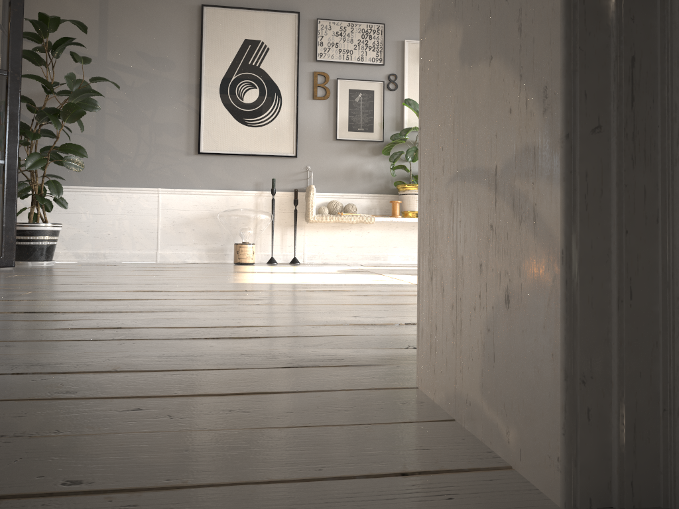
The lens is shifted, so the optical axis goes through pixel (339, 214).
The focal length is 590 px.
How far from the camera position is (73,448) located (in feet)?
2.05

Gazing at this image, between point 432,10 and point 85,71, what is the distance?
445 cm

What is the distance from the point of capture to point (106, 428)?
2.29 feet

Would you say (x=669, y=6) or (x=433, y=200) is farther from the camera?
(x=433, y=200)

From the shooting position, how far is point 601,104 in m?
0.52

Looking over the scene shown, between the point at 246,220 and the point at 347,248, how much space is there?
0.99 m

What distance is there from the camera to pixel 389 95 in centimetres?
509

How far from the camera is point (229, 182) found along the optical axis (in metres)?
4.84

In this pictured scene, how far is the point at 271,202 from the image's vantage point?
4884 mm

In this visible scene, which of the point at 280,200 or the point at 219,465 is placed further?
the point at 280,200

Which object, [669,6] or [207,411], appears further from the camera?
[207,411]

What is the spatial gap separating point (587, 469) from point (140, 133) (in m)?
4.68

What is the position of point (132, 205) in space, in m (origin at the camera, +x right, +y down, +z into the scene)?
(-1.66, -0.07, 4.70)

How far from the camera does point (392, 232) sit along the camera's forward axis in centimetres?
505

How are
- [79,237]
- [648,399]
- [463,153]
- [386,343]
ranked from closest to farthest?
[648,399] < [463,153] < [386,343] < [79,237]

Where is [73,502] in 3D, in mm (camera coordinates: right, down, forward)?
(-230, 249, 507)

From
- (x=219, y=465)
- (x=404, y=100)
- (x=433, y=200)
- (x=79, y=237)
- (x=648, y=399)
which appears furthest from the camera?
(x=404, y=100)

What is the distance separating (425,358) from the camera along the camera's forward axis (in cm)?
87

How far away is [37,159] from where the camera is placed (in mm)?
3876

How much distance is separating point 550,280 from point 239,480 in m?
0.34

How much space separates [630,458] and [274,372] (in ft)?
1.98

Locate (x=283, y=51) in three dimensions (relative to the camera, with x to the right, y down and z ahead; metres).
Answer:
(-0.47, -1.37, 4.92)

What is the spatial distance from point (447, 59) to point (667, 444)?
0.52m
